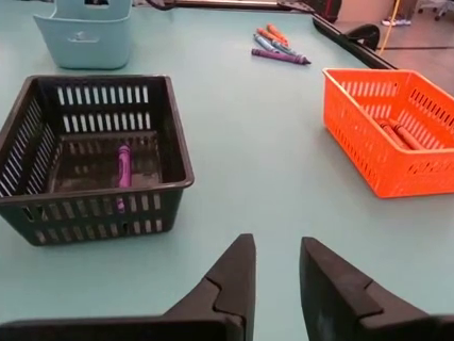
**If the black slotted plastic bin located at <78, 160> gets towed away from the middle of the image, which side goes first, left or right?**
Left.

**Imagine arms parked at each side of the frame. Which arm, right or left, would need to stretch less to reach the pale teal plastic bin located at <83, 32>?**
Left.

